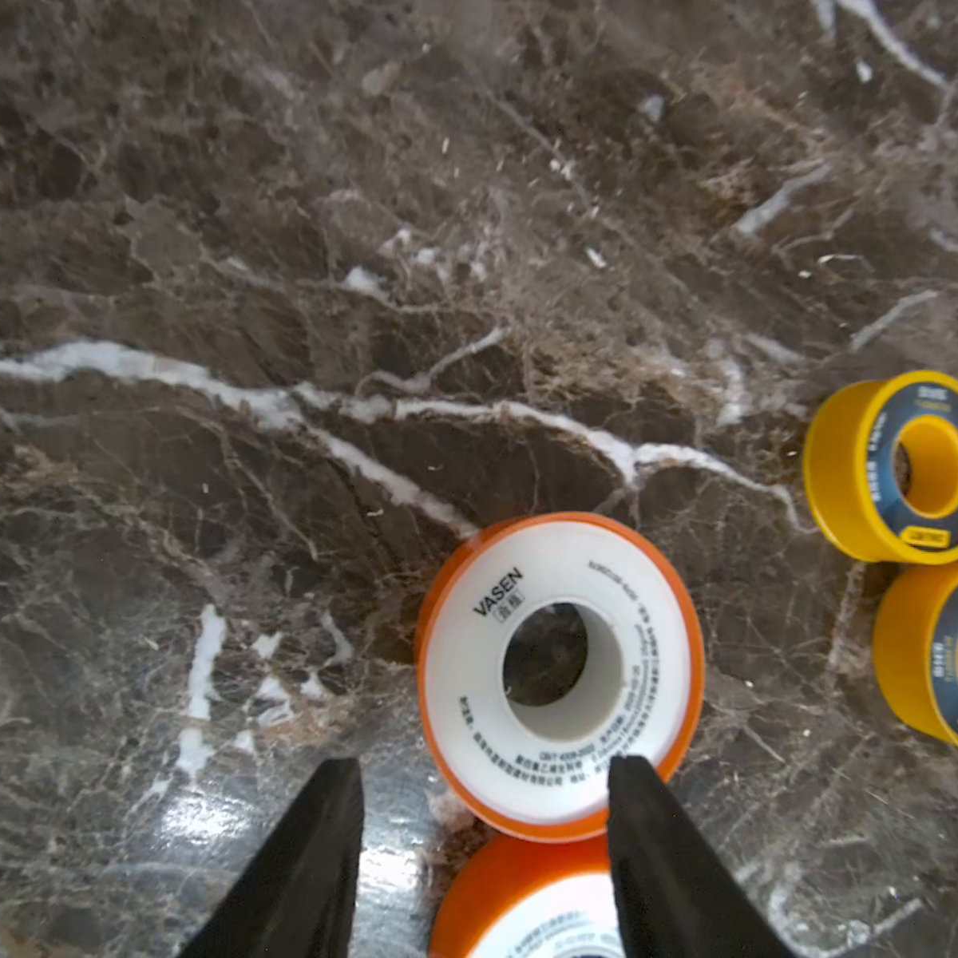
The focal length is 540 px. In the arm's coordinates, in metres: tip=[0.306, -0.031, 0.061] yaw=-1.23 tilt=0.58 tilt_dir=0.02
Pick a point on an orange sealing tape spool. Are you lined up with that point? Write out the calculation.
Orange sealing tape spool: at (521, 760)
Going straight down, the gripper lands at: (453, 717)
Error right in the image ≈ 0.016 m
Error up in the image ≈ -0.011 m
Image right, in the arm's axes = (cos(yaw), sin(yaw)) = (cos(-1.23), sin(-1.23)) = (0.334, -0.942)
Image up, in the arm's axes = (-sin(yaw), cos(yaw)) = (0.942, 0.334)
Move = error right × image right + error up × image up = 0.016 × (0.334, -0.942) + (-0.011) × (0.942, 0.334) = (-0.005, -0.019) m
Goal = tip + move = (0.306, -0.031) + (-0.005, -0.019) = (0.301, -0.050) m
Distance to move = √((-0.005)² + (-0.019)²) = 0.01965 m
Lined up (within 0.02 m)? 0.01965 < 0.02, so yes
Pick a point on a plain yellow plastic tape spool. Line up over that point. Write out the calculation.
Plain yellow plastic tape spool: at (920, 413)
Going straight down, the gripper lands at: (453, 717)
Error right in the image ≈ 0.142 m
Error up in the image ≈ 0.073 m
Image right, in the arm's axes = (cos(yaw), sin(yaw)) = (cos(-1.23), sin(-1.23)) = (0.334, -0.942)
Image up, in the arm's axes = (-sin(yaw), cos(yaw)) = (0.942, 0.334)
Move = error right × image right + error up × image up = 0.142 × (0.334, -0.942) + 0.073 × (0.942, 0.334) = (0.116, -0.109) m
Goal = tip + move = (0.306, -0.031) + (0.116, -0.109) = (0.422, -0.140) m
Distance to move = √(0.116² + (-0.109)²) = 0.159 m
Lined up to begin with (within 0.02 m)? 0.159 ≥ 0.02, so no
